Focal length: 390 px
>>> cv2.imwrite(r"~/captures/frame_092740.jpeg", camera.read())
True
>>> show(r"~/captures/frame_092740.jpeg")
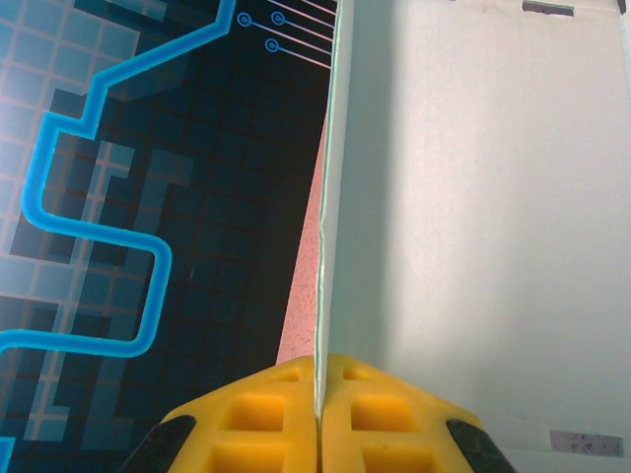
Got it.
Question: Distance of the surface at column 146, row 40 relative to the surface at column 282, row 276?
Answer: I'd say 308 millimeters.

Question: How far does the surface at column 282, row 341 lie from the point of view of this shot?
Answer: The depth is 452 millimeters.

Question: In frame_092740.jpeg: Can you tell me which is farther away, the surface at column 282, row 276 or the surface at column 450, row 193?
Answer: That's the surface at column 282, row 276.

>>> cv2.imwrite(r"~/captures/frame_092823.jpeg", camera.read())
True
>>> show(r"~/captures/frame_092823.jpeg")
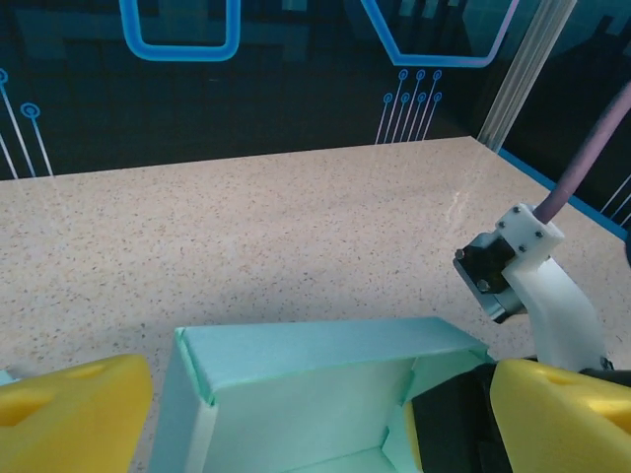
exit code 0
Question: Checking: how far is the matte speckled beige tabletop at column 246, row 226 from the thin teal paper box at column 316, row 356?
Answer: Just about 313 millimeters.

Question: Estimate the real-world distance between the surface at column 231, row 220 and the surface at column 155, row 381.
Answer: It comes to 214 millimeters.

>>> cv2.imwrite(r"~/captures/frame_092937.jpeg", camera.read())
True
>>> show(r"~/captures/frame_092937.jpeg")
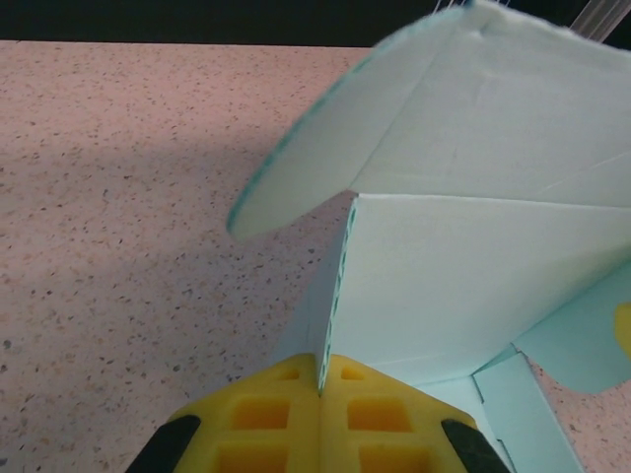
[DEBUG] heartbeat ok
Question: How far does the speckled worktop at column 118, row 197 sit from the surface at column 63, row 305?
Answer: Roughly 78 millimeters.

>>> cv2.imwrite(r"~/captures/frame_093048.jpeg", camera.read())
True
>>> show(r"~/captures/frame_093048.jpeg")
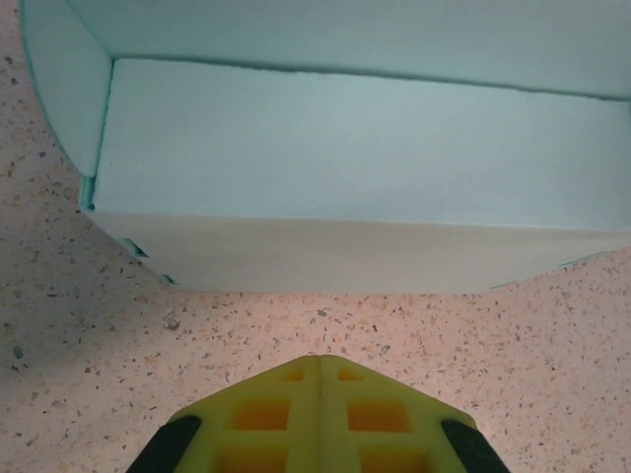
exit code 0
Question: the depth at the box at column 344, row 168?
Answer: The depth is 93 millimeters.

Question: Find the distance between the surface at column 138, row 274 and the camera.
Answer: 182 millimeters or so.

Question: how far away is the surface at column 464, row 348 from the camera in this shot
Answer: Looks like 208 millimeters.

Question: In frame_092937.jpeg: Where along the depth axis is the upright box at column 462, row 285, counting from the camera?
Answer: 132 millimeters or so.

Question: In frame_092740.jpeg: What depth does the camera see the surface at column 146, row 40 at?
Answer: Roughly 423 millimeters.

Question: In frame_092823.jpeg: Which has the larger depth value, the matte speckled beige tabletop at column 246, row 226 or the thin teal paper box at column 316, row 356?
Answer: I think the matte speckled beige tabletop.

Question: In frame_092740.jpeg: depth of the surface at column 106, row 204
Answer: Depth: 405 millimeters.

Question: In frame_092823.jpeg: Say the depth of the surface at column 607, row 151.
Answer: Around 630 millimeters.

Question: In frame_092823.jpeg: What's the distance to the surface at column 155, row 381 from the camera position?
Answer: The surface at column 155, row 381 sits about 307 millimeters away.

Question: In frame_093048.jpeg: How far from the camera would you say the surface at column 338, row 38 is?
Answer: Approximately 88 millimeters.

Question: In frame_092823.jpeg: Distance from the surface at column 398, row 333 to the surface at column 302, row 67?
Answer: It's about 446 millimeters.

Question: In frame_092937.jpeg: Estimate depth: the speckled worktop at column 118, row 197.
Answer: It's roughly 247 millimeters from the lens.

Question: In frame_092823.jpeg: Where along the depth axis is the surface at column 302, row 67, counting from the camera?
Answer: It's 543 millimeters away.

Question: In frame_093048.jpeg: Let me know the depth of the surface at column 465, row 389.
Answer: Estimated at 204 millimeters.

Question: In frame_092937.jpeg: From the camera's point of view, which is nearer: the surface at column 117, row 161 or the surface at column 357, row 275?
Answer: Should be the surface at column 357, row 275.

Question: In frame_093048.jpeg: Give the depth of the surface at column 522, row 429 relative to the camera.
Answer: I'd say 205 millimeters.

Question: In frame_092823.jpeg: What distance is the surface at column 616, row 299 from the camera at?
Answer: The camera is 474 millimeters from the surface at column 616, row 299.

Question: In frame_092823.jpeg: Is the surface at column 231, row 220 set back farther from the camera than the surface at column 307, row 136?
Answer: no

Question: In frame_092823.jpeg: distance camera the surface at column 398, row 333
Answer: Roughly 213 millimeters from the viewpoint.

